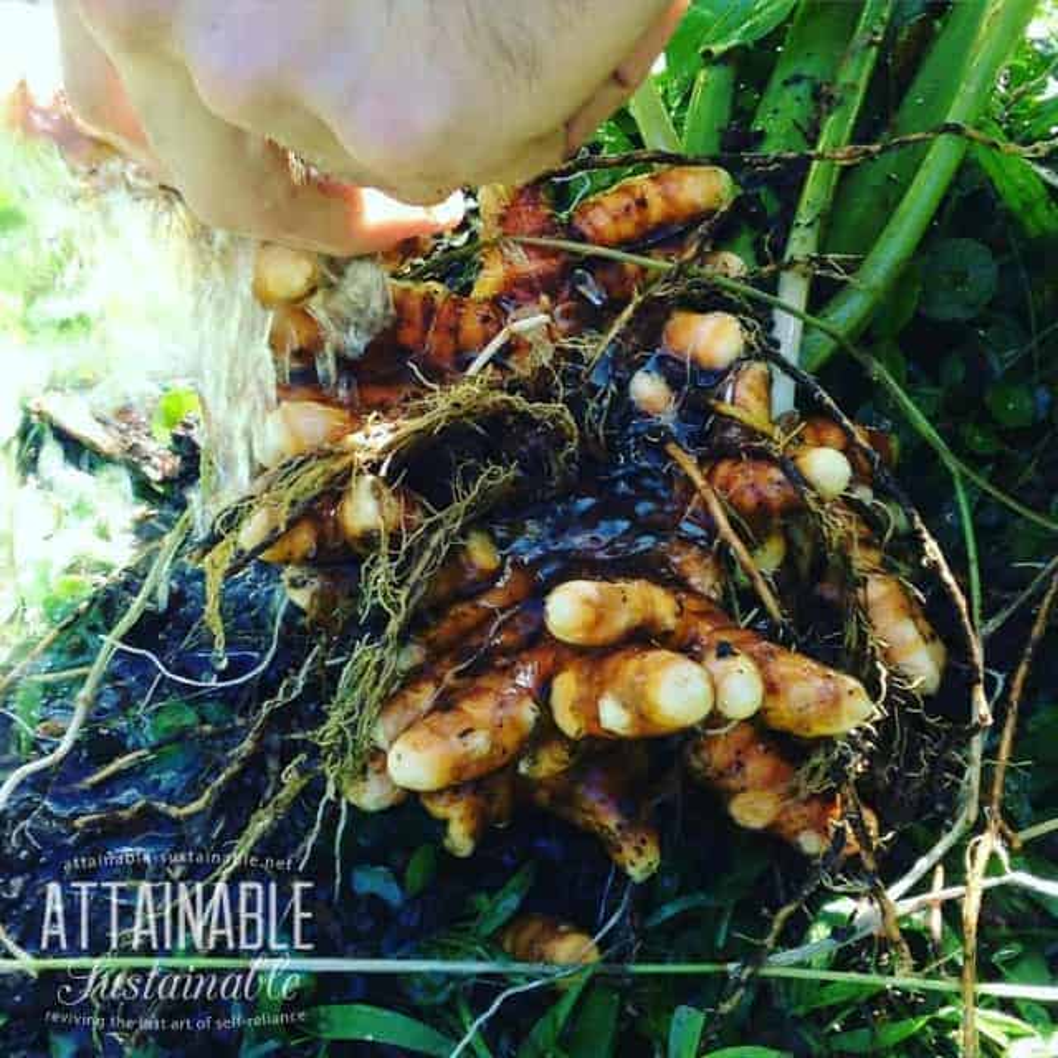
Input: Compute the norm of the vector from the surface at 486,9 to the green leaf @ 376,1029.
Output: Roughly 24.7 cm.
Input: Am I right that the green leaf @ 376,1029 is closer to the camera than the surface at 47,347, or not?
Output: yes
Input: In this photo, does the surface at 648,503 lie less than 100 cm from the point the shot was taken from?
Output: yes
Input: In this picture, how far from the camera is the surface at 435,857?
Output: The depth is 49.7 cm.
